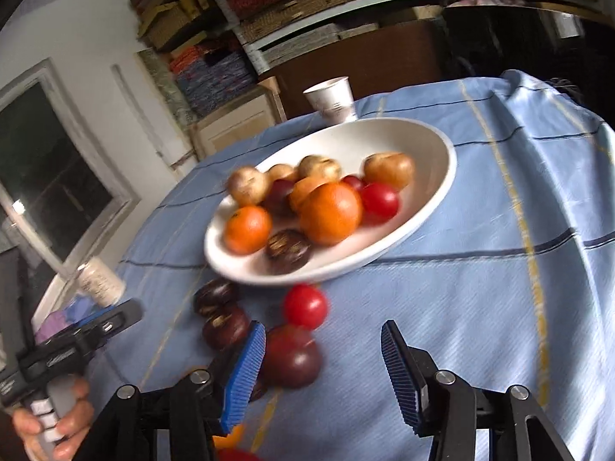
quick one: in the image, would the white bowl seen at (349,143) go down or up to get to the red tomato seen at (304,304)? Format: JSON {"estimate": "down"}
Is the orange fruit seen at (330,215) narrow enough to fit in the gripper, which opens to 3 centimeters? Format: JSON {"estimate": false}
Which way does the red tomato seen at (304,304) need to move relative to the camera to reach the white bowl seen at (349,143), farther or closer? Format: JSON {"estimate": "farther"}
